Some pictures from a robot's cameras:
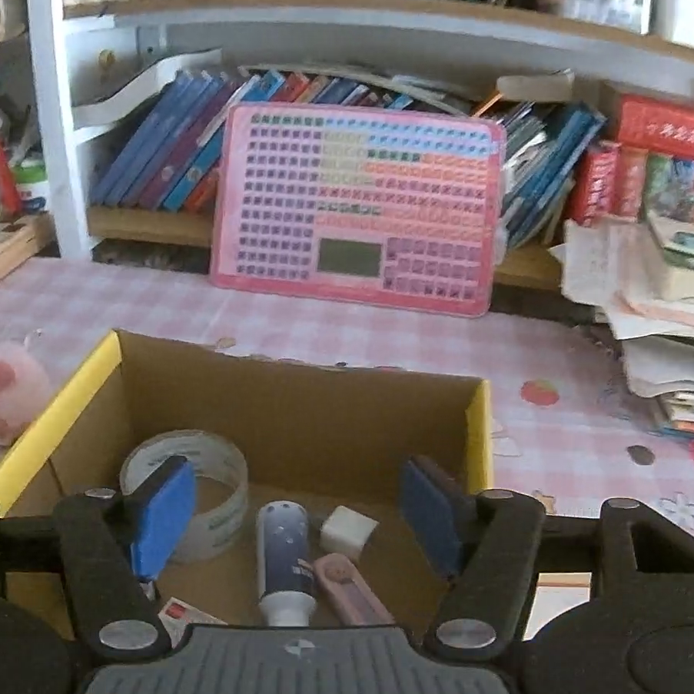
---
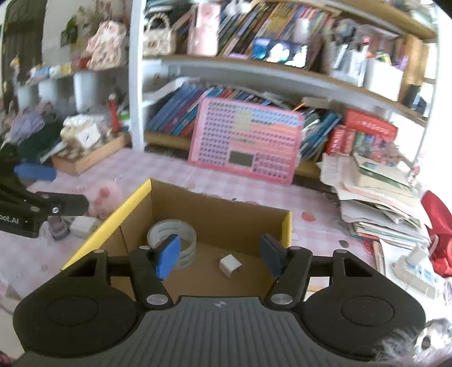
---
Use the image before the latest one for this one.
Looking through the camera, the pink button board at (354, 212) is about 24.4 inches away.
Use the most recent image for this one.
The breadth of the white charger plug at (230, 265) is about 1.3 inches.
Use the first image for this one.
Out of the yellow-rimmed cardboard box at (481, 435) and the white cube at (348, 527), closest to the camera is the yellow-rimmed cardboard box.
